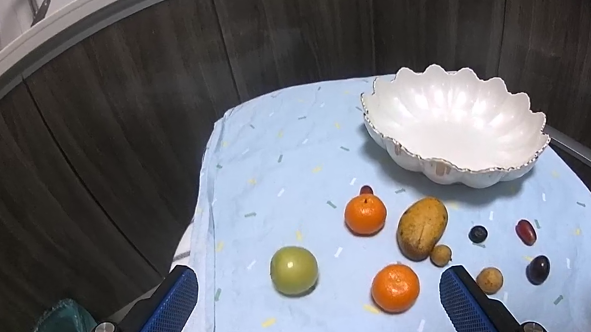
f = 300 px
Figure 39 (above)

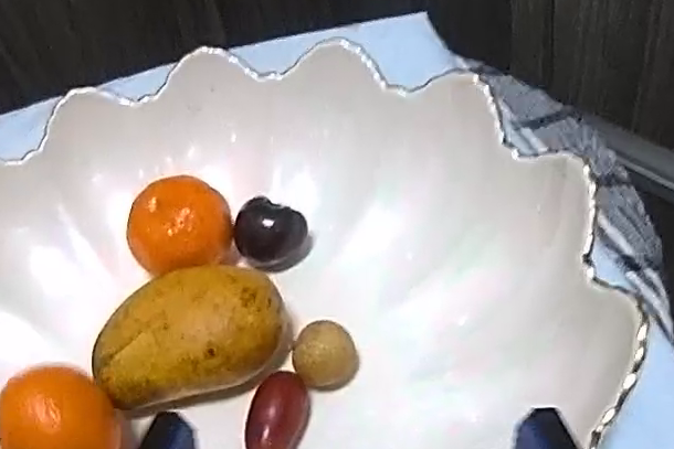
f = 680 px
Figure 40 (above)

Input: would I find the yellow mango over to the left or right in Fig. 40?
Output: left
